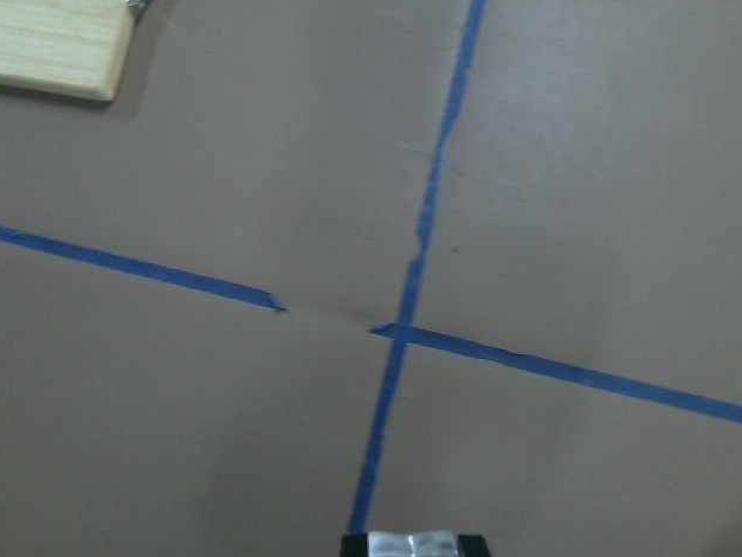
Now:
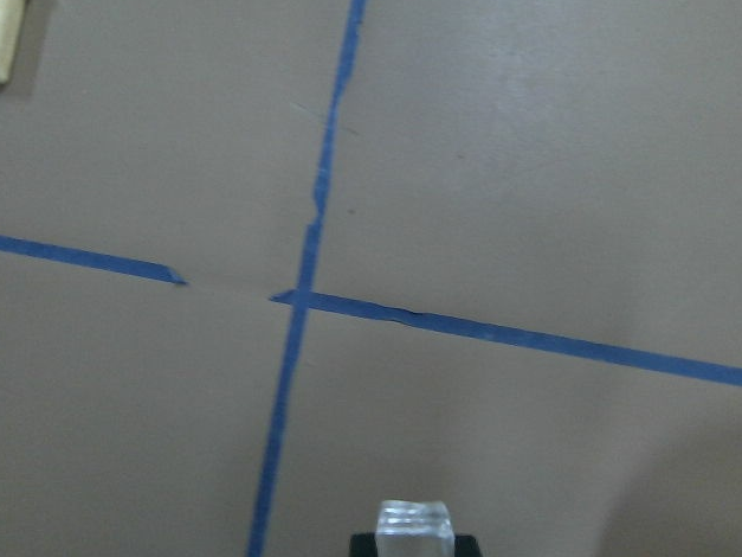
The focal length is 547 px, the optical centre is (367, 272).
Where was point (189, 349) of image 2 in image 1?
[287, 375]
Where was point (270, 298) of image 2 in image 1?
[370, 329]
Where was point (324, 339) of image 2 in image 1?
[423, 374]
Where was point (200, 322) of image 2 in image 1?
[299, 350]
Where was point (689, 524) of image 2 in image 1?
out of view
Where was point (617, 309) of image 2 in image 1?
[711, 362]
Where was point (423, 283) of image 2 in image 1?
[522, 325]
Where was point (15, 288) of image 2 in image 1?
[112, 304]
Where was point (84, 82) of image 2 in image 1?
[191, 105]
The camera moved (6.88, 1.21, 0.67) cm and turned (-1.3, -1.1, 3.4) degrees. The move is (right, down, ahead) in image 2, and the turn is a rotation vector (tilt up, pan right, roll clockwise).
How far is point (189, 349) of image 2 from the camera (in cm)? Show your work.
Same point in image 1: (287, 375)
Lens distortion: small
With the camera's turn undone = (287, 375) rotated by (1.3, 1.1, -3.4) degrees = (304, 366)
Disparity in x = 304 - 189 = 115 px
Pixels from centre = 304 - 367 = -63 px
Depth = (focal length * move right - pixels from centre * move ahead) / disparity = (547 * 6.88 - (-63) * 0.67) / 115 = (3763.36 - (-42.21)) / 115 = 3805.57 / 115 = 33.1 cm
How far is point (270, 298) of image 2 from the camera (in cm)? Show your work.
Same point in image 1: (370, 329)
Lens distortion: small
With the camera's turn undone = (370, 329) rotated by (1.3, 1.1, -3.4) degrees = (383, 316)
Disparity in x = 383 - 270 = 113 px
Pixels from centre = 383 - 367 = 16 px
Depth = (focal length * move right - pixels from centre * move ahead) / disparity = (547 * 6.88 - 16 * 0.67) / 113 = (3763.36 - 10.72) / 113 = 3752.64 / 113 = 33.2 cm
